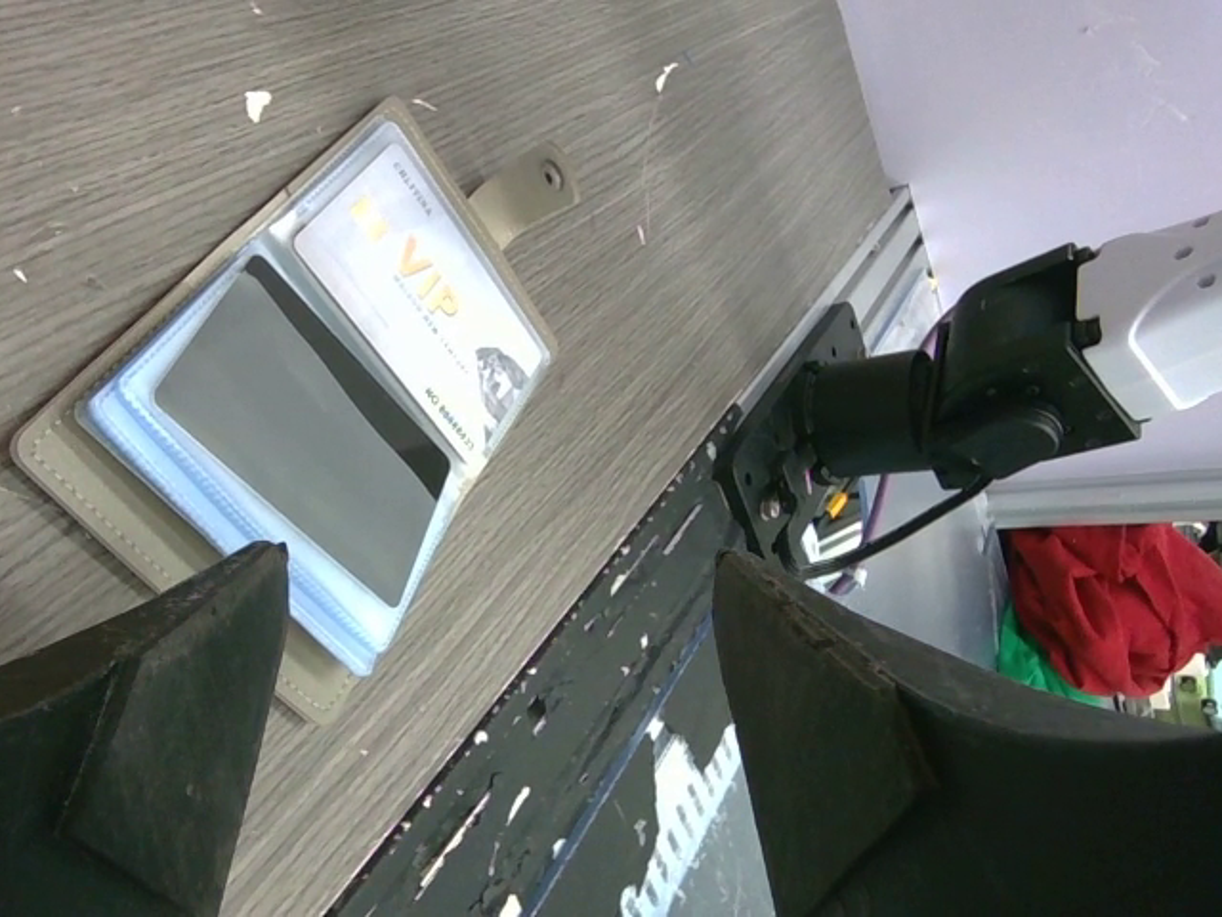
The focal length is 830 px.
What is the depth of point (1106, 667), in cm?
67.5
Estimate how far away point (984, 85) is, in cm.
57.8
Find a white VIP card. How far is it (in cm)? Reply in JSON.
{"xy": [384, 247], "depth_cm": 23.8}
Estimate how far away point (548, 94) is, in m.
0.319
